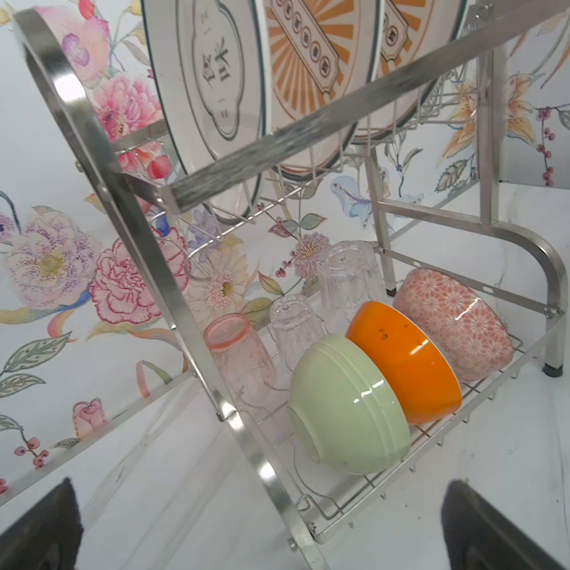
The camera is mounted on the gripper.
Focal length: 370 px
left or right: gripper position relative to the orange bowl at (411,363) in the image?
left
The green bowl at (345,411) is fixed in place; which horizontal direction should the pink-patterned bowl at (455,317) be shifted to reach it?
left
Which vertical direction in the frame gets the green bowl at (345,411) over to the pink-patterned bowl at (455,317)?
up
